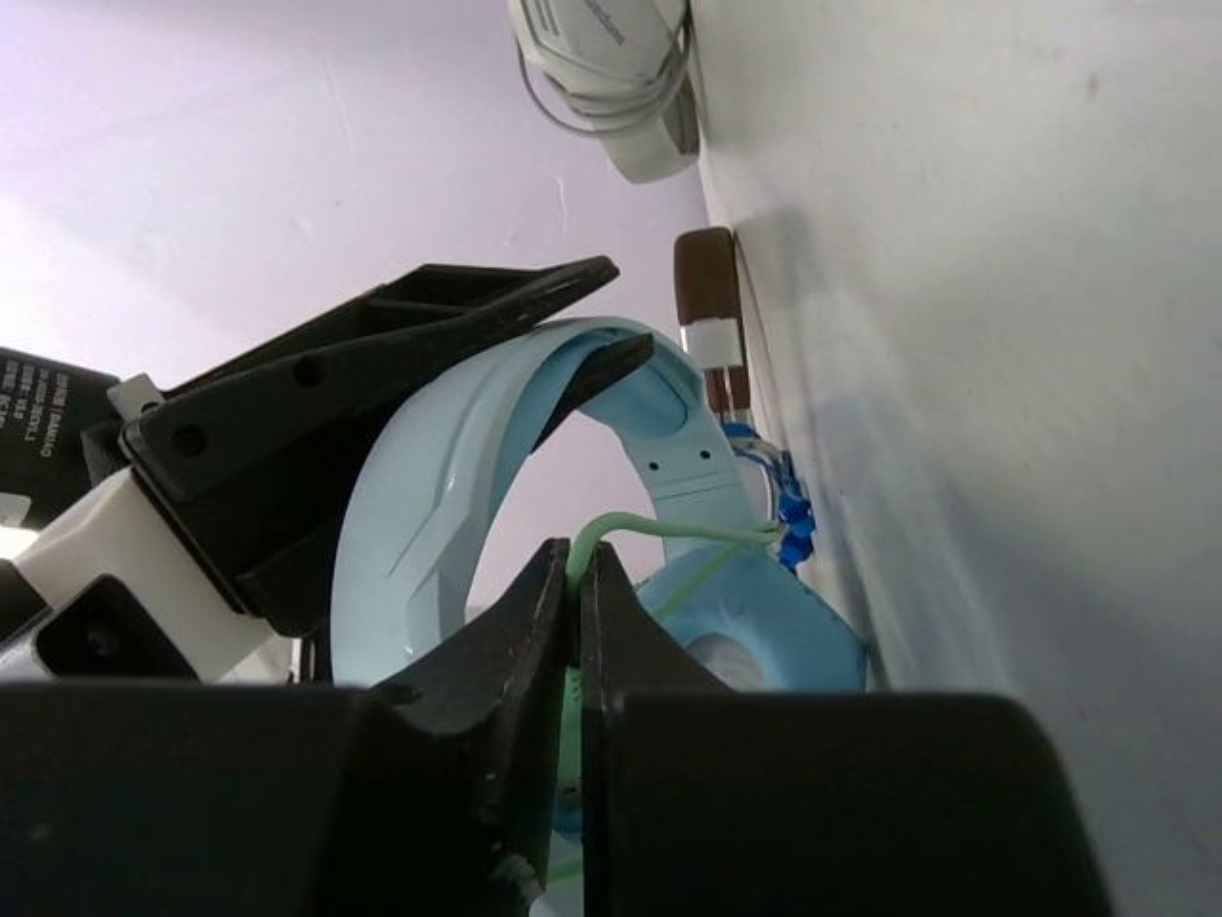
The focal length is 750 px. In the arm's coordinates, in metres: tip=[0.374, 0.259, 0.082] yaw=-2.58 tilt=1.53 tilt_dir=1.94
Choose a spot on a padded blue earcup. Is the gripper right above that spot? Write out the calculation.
Padded blue earcup: at (753, 602)
Where the gripper would land: (580, 552)
Offset right in the image ≈ 0.093 m
Offset up in the image ≈ -0.057 m
Image right, in the arm's axes = (cos(yaw), sin(yaw)) = (cos(-2.58), sin(-2.58)) = (-0.846, -0.533)
Image up, in the arm's axes = (-sin(yaw), cos(yaw)) = (0.533, -0.846)
Move = offset right × image right + offset up × image up = 0.093 × (-0.846, -0.533) + (-0.057) × (0.533, -0.846) = (-0.109, -0.001) m
Target = tip + move = (0.374, 0.259) + (-0.109, -0.001) = (0.265, 0.258) m
Length of the move = √((-0.109)² + (-0.001)²) = 0.109 m
Lined up (within 0.02 m)? 0.109 ≥ 0.02, so no
